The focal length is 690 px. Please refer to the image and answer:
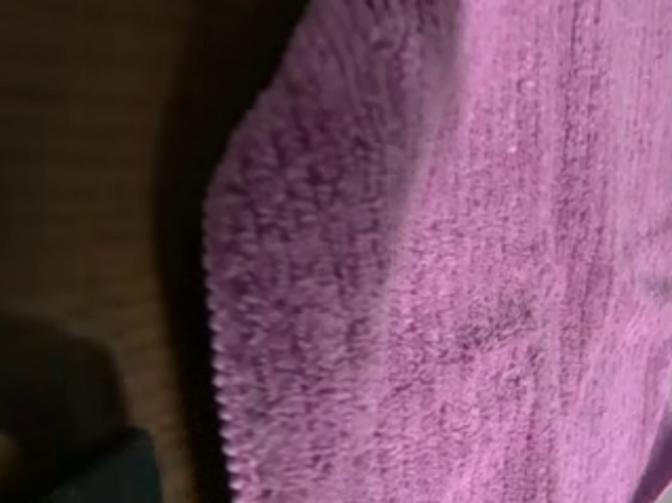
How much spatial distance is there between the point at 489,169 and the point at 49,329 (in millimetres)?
108

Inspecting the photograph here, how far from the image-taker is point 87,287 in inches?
4.05

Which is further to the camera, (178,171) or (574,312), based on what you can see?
(574,312)

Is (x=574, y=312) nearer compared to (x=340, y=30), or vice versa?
(x=340, y=30)

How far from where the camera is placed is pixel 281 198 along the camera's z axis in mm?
112

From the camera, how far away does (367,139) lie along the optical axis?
0.118 meters

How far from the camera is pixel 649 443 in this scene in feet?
1.070

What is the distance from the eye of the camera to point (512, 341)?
19.7 cm

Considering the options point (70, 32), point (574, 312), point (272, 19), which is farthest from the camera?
point (574, 312)

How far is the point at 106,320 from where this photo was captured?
10.6cm

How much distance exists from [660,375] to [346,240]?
10.03 inches

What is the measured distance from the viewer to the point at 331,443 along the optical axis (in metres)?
0.134

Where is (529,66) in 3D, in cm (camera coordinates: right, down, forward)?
(5.1, -4.9, 17.4)

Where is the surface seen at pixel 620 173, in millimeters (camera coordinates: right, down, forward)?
(104, -29, 237)

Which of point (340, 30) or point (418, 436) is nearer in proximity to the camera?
point (340, 30)

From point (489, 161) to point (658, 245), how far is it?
157 millimetres

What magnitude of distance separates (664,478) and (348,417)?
269 mm

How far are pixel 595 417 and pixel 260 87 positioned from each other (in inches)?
8.43

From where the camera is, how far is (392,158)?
12.2 centimetres

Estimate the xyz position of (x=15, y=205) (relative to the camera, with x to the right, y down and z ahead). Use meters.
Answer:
(-0.039, -0.006, 0.094)

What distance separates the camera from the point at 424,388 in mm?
167

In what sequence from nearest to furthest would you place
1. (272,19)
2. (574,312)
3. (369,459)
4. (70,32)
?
1. (70,32)
2. (272,19)
3. (369,459)
4. (574,312)

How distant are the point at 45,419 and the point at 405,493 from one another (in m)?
0.094
